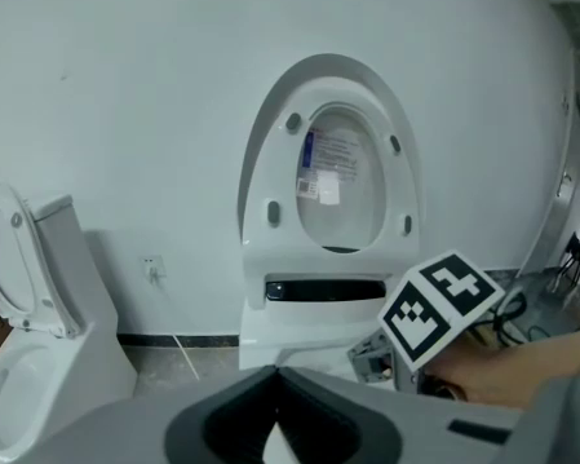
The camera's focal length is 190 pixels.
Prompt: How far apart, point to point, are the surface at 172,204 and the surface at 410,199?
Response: approx. 23.4 in

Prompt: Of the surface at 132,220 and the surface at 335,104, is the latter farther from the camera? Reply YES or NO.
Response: NO

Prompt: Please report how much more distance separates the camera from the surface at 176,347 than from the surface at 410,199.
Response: approx. 10.9 in

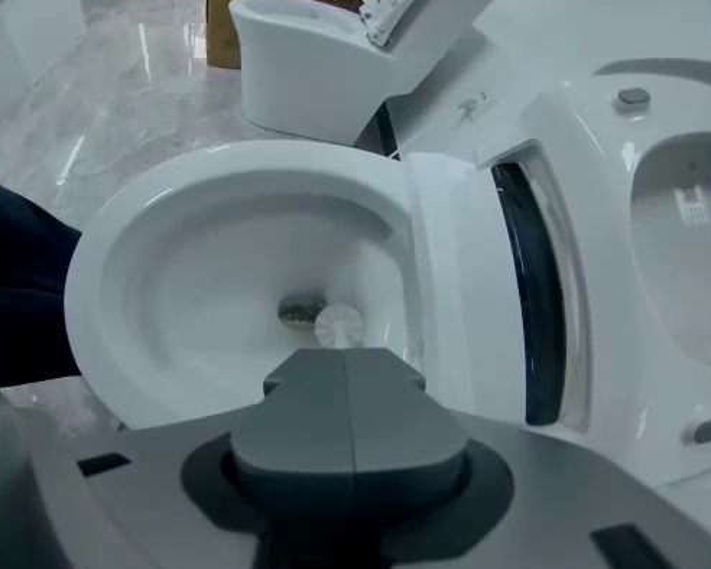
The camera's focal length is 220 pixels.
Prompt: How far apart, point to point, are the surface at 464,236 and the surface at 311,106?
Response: approx. 27.0 in

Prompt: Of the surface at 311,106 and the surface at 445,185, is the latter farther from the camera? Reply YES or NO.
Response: NO

